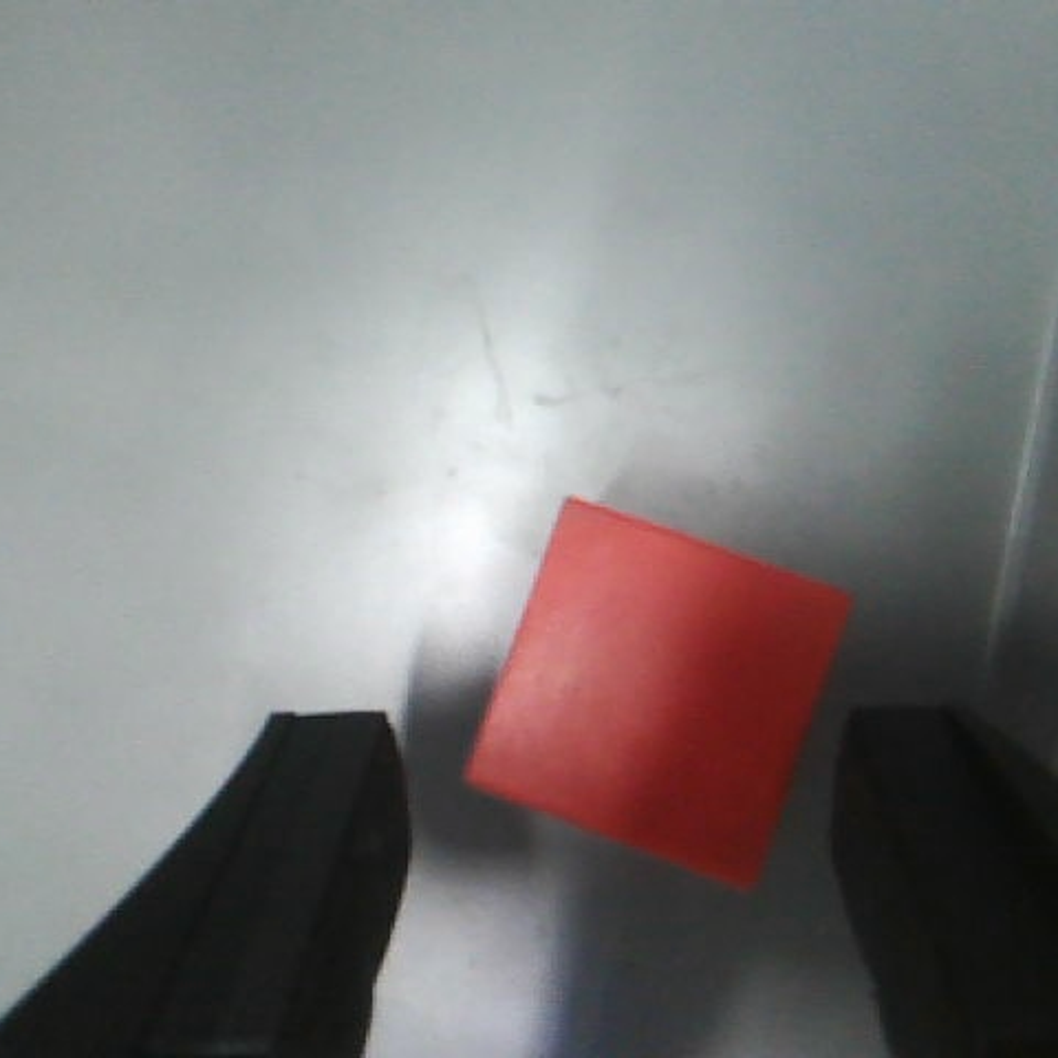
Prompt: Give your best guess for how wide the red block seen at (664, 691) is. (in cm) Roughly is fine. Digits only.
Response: 3

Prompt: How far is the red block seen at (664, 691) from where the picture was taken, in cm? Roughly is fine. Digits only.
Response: 12

